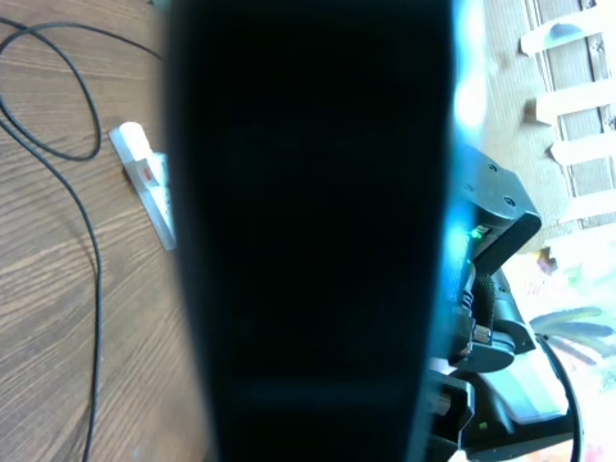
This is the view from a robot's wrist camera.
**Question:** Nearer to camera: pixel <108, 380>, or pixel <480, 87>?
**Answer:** Pixel <108, 380>

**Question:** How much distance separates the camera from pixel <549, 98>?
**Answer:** 89.3 cm

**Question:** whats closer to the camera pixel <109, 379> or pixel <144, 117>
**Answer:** Pixel <109, 379>

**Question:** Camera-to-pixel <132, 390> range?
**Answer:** 51.9 cm

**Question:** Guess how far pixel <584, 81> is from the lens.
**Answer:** 87.1 cm

